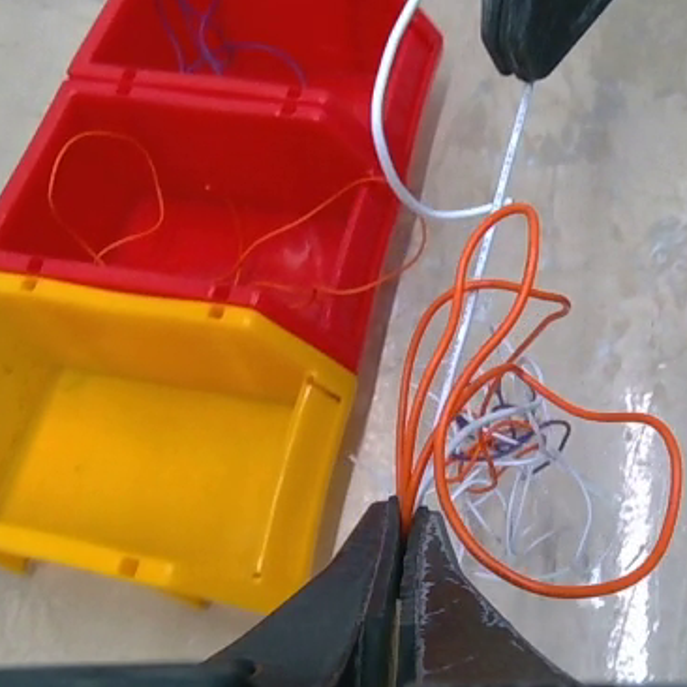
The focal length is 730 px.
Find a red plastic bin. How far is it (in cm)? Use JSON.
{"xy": [243, 166], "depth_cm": 39.9}
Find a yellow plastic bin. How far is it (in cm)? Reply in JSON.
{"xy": [136, 438], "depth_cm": 37.6}
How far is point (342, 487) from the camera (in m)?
0.367
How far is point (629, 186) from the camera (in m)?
0.443
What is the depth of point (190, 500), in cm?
36.2
